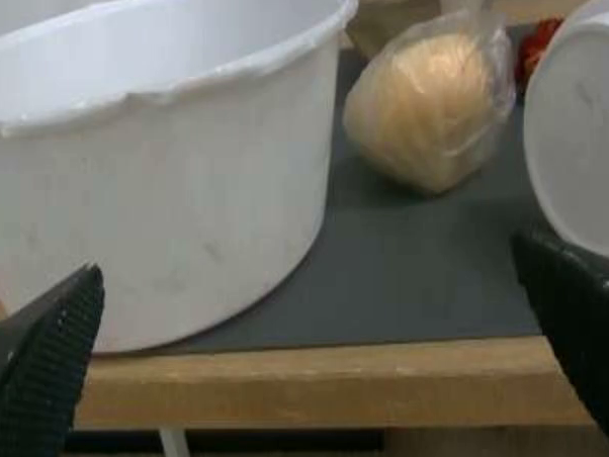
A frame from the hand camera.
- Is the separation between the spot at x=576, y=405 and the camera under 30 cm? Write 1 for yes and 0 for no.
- 1
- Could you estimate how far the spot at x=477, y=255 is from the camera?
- 24.4 cm
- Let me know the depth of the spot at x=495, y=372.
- 19.4 cm
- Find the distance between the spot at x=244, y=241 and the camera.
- 21.1 cm
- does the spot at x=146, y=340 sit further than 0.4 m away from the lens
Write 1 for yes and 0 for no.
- 0
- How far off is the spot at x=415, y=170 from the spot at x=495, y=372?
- 10.7 cm
